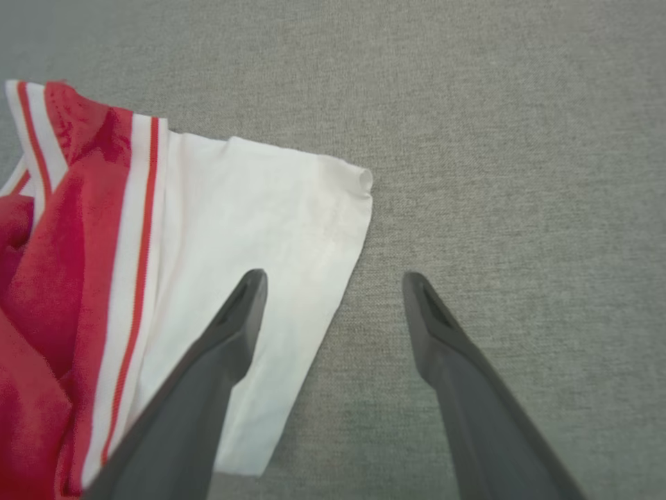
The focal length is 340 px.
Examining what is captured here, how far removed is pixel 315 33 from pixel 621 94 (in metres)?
0.15

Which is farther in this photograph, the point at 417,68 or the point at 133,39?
the point at 133,39

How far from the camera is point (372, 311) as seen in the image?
134 mm

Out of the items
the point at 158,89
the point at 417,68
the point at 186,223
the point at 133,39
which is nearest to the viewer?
the point at 186,223

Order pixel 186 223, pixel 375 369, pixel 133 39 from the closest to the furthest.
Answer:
pixel 375 369, pixel 186 223, pixel 133 39

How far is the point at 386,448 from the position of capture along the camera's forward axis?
0.393ft

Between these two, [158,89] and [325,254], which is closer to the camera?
[325,254]

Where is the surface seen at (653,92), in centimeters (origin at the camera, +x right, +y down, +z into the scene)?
(14.4, -7.1, 15.0)

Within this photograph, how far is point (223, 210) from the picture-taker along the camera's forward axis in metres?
0.15

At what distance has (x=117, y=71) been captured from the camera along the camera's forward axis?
20.4 cm

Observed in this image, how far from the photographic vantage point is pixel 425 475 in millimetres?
116

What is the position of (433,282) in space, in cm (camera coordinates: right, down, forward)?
(3.9, 1.3, 13.4)

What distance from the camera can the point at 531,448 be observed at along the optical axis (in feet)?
0.19

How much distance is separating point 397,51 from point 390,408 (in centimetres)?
17.0

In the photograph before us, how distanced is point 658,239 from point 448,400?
118 millimetres

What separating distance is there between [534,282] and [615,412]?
48 millimetres

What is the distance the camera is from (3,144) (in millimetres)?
197

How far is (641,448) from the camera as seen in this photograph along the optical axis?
10.8cm

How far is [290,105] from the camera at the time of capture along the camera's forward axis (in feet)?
0.57

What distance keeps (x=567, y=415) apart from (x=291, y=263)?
111mm

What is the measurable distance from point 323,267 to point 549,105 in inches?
4.95

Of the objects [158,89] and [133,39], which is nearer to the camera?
[158,89]

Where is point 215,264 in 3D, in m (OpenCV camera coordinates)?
(-0.049, 0.006, 0.140)
